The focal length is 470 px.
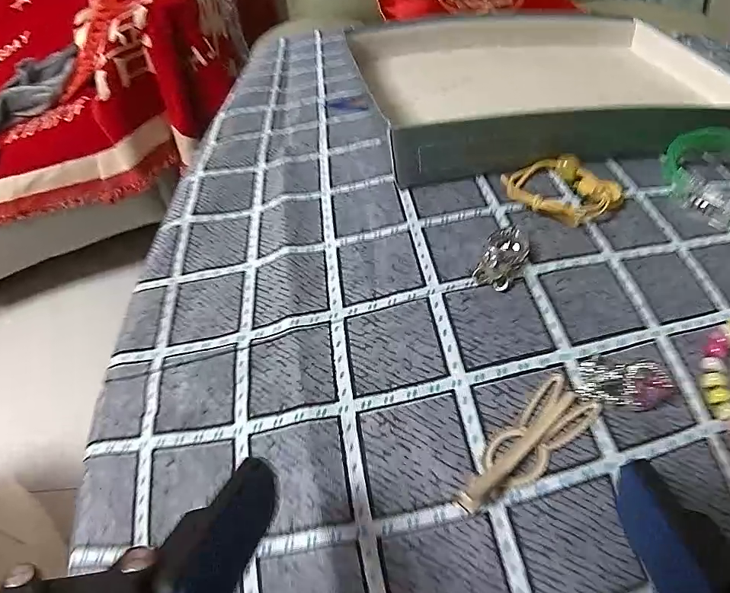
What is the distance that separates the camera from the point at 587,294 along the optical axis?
6.71 inches

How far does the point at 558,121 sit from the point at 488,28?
0.214 metres

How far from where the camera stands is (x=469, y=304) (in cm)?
17.6

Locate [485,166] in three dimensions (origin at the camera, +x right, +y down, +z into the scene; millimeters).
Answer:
(59, -67, 226)

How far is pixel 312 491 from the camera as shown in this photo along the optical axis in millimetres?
137

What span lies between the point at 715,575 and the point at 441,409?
103 millimetres

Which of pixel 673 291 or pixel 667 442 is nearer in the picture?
pixel 667 442

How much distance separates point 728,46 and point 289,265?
62.2cm

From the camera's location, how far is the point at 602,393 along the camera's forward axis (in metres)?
0.140

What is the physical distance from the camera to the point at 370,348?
17.2 centimetres

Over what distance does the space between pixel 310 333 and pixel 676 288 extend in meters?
0.152

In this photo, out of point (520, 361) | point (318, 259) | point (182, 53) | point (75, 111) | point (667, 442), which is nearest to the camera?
point (667, 442)

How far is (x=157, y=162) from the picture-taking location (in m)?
0.827

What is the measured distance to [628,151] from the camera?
22.8cm

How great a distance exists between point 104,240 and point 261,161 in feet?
3.982

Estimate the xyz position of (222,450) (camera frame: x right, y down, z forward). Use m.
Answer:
(-0.051, 0.052, 0.153)

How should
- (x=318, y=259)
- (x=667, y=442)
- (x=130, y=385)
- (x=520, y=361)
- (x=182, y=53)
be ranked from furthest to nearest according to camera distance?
(x=182, y=53), (x=318, y=259), (x=130, y=385), (x=520, y=361), (x=667, y=442)

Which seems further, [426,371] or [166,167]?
[166,167]

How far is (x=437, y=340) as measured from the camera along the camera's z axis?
0.168 metres

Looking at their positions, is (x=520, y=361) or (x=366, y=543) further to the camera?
(x=520, y=361)

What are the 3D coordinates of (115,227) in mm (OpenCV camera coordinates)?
(-597, -169, 998)

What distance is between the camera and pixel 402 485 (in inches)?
5.31

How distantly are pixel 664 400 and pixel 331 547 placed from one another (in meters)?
0.120
